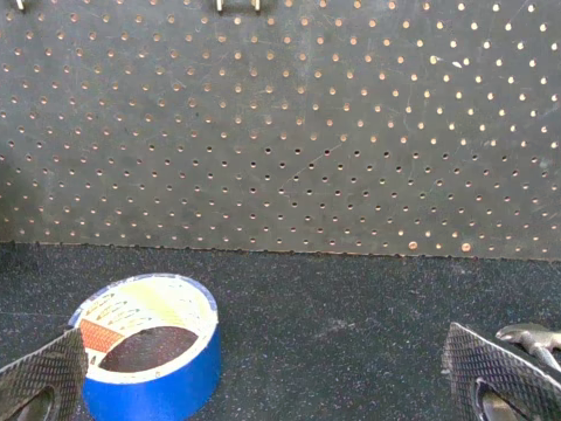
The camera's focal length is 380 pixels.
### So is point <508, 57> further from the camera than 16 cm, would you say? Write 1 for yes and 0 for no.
1

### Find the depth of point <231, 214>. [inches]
14.3 in.

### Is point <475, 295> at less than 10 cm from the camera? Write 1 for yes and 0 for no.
0

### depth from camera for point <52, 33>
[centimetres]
29.7 cm.

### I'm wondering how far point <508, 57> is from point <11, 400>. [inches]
14.2 in.

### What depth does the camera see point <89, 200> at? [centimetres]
35.9 cm.

